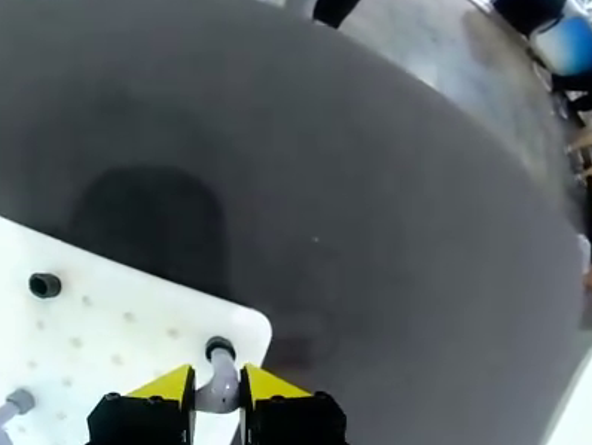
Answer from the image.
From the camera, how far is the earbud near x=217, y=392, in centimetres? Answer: It's about 8.4 cm away.
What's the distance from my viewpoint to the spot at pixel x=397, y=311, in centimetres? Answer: Approximately 15.1 cm.
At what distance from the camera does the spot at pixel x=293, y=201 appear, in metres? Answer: Roughly 0.145 m from the viewpoint.
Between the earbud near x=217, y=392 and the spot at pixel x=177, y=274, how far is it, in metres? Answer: Around 0.057 m.
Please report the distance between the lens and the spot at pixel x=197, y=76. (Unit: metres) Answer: Approximately 0.142 m.
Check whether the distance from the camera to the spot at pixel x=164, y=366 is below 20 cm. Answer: Yes.
